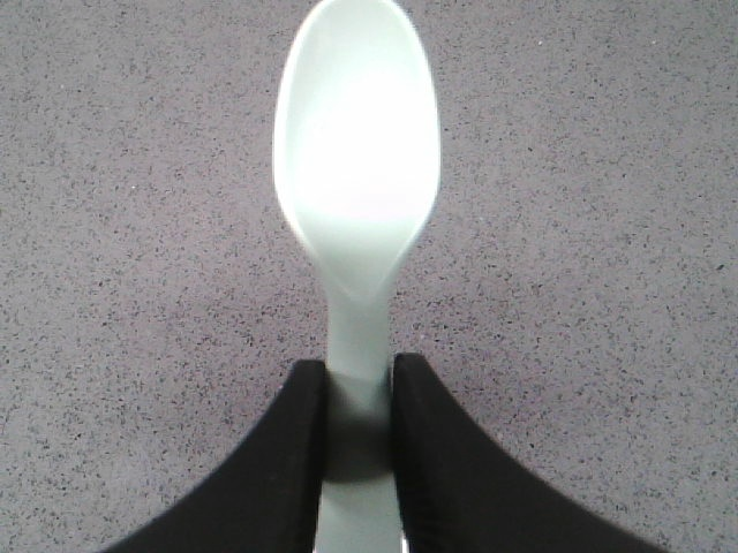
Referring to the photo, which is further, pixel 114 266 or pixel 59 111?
pixel 59 111

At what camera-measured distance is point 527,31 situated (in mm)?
463

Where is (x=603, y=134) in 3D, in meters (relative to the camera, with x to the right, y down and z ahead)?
(0.185, -0.088, 0.432)

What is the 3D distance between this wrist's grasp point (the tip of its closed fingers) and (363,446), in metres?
0.013

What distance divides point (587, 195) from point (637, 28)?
0.530 ft

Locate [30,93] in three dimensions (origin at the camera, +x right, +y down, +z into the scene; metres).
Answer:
(-0.247, -0.120, 0.435)

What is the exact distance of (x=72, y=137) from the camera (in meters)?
0.423

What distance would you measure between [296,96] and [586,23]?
440mm

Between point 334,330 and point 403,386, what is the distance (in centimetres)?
1.9

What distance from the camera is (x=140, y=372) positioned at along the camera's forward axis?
0.365m

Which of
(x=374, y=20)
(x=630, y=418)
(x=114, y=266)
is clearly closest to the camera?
(x=374, y=20)

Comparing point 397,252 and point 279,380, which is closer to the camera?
point 397,252

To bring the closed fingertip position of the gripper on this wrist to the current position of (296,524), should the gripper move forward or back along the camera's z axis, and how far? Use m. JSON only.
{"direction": "back", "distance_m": 0.054}

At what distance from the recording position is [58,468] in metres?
0.345

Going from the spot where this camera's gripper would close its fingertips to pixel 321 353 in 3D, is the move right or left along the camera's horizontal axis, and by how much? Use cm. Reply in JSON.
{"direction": "left", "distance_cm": 2.4}

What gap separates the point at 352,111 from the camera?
108 millimetres

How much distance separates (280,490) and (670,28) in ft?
1.706

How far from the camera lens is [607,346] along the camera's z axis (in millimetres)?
376

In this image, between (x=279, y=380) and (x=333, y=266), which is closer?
(x=333, y=266)

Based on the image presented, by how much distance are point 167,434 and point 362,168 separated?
299 mm

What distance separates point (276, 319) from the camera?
0.378m

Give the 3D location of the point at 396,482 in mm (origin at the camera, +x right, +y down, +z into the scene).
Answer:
(8, 45, 111)

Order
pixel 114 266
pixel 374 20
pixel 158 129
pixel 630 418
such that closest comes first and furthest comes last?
pixel 374 20 < pixel 630 418 < pixel 114 266 < pixel 158 129

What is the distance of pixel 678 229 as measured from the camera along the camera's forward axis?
0.406 metres

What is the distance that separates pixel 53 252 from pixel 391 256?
0.352 metres

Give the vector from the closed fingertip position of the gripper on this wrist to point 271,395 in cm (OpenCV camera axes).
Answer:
(-5.4, 6.1, 24.1)

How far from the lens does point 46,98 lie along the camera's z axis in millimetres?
434
